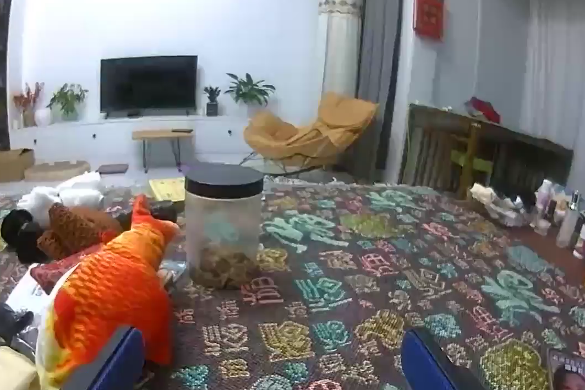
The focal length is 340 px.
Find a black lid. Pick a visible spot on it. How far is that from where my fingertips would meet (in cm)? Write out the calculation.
Where the fingertips would meet: at (272, 329), depth ≈ 12.9 cm
Black lid: at (205, 179), depth ≈ 34.1 cm
Ahead = object depth - fingertip depth = 34.1 - 12.9 = 21.2 cm
Right of the fingertips ≈ -6.6 cm
Down from the fingertips ≈ -9.3 cm
Distance = √(ahead² + right² + down²) = √(21.2² + (-6.6)² + (-9.3)²) = 24.1 cm
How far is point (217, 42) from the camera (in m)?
2.63
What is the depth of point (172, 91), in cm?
271.8
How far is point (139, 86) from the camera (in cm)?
263.8
